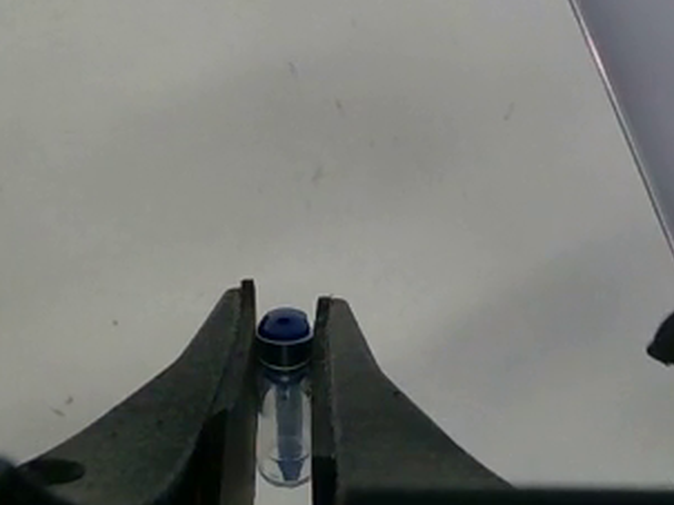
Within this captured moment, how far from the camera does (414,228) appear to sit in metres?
0.522

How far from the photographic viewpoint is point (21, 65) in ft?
1.292

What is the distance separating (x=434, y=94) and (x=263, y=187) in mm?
156

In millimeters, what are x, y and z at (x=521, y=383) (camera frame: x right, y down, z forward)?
(115, 81, 549)

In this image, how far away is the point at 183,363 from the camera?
0.359ft

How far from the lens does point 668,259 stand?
68.3 centimetres

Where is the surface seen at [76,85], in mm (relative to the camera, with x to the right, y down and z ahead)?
(-124, -79, 409)

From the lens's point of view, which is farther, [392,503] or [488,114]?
[488,114]

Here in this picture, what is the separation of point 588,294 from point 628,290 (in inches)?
1.92

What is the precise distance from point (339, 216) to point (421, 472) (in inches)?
16.24

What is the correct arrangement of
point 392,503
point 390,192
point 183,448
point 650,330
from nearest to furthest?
point 392,503
point 183,448
point 390,192
point 650,330

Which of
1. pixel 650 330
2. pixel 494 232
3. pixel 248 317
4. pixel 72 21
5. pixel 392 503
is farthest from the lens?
pixel 650 330

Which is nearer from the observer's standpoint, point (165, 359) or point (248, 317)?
point (248, 317)

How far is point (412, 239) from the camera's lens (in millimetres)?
519

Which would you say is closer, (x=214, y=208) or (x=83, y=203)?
(x=83, y=203)

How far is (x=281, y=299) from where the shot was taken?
17.86 inches

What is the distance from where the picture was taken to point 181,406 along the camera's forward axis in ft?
0.311

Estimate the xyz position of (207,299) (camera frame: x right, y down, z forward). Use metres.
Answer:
(-0.063, 0.023, 0.428)

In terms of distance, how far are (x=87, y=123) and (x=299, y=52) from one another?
0.463ft

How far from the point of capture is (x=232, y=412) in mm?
100

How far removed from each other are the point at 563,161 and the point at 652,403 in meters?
0.185

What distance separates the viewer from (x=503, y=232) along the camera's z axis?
569mm

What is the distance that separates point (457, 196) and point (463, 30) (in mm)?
124
